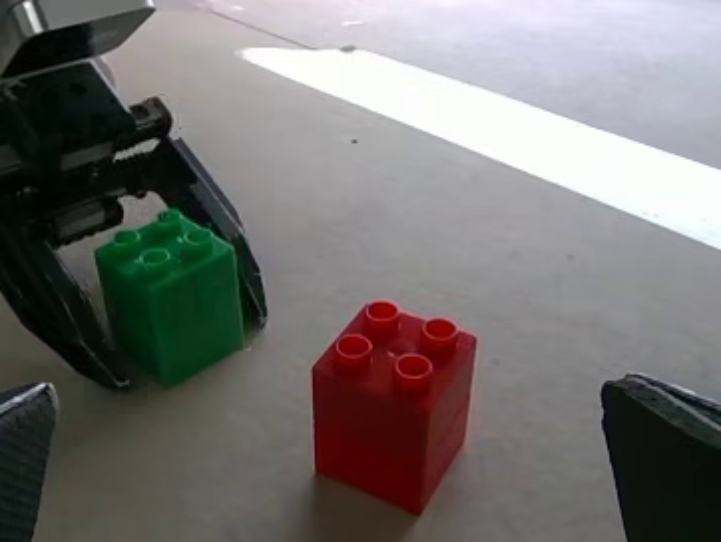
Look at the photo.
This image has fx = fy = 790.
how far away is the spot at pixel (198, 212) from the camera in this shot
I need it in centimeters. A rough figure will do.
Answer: 26
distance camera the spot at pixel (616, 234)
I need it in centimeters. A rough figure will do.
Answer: 30
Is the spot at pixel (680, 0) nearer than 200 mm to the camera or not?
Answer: No
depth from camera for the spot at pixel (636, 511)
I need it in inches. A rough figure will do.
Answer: 4
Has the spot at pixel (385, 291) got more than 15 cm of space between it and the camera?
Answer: Yes
